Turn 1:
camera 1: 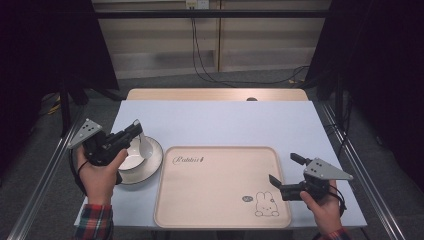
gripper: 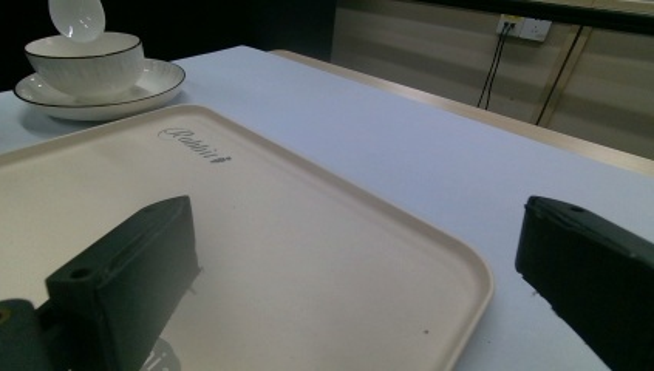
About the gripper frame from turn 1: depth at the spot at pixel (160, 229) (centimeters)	7
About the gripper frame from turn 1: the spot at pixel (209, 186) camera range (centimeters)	29
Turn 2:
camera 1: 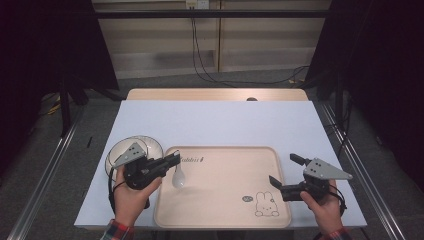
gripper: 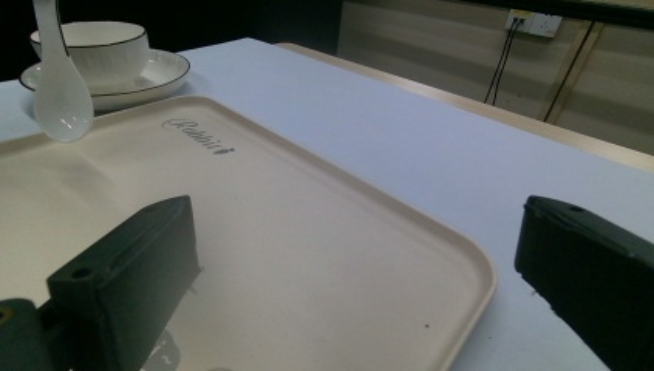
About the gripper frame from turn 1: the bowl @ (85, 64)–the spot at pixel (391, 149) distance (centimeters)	33
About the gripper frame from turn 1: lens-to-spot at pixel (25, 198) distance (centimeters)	27
